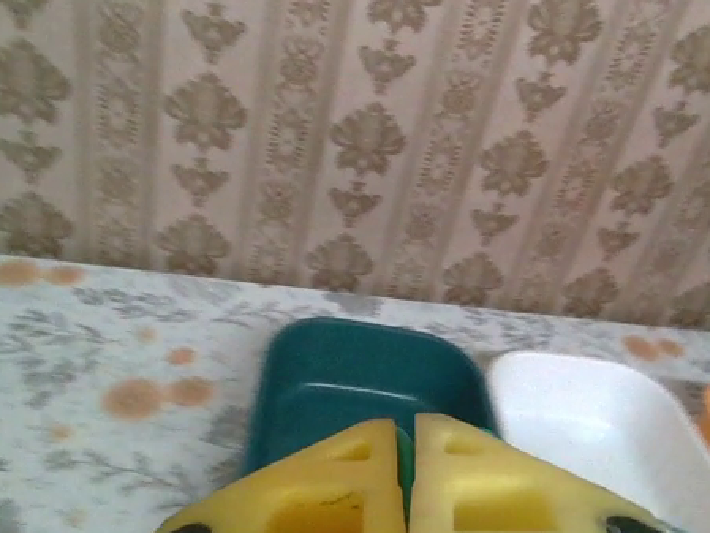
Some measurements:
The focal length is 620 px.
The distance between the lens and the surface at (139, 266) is 60.9 cm.
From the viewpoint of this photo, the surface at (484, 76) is 52.0 cm away.
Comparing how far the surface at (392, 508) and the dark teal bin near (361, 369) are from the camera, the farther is the dark teal bin near (361, 369).
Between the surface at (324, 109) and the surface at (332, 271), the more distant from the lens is the surface at (332, 271).
